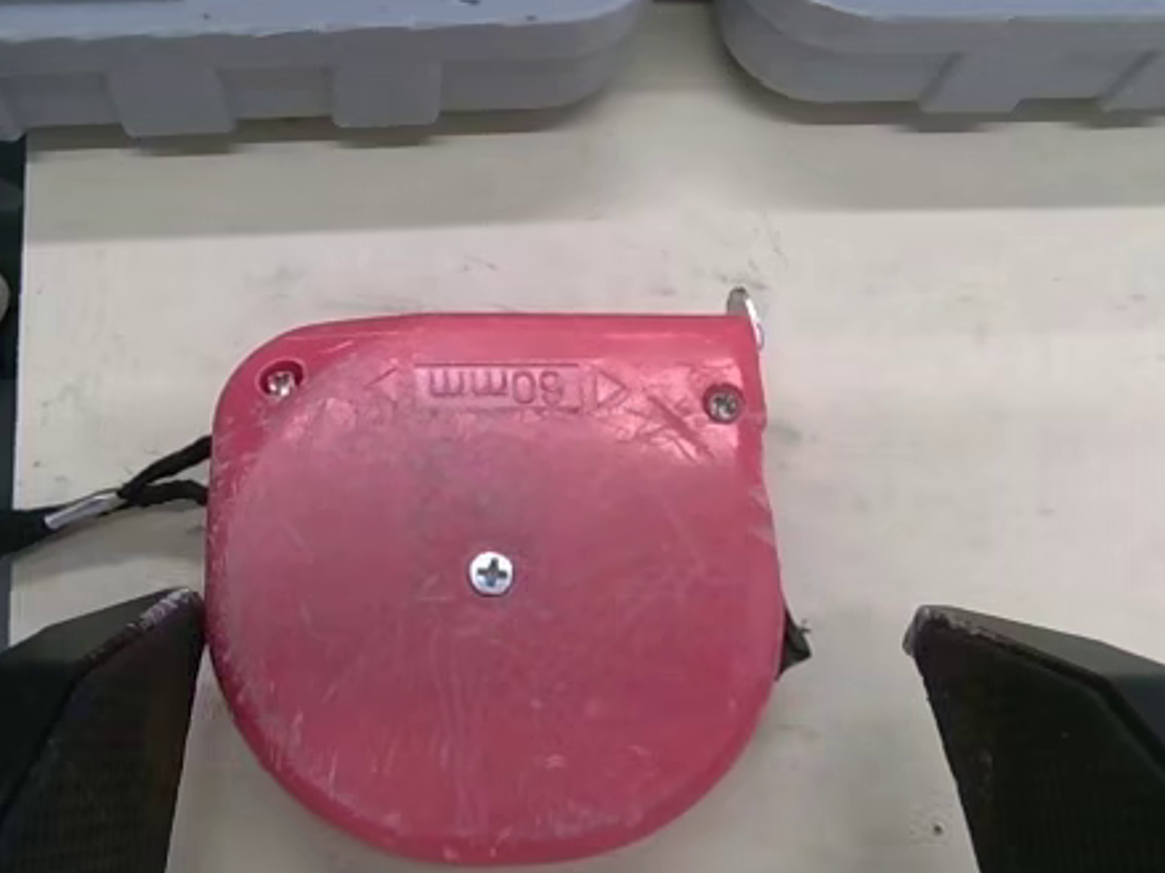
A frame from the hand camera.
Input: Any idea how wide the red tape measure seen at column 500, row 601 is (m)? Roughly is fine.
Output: 0.05 m.
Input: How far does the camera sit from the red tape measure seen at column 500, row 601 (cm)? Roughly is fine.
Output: 9 cm.
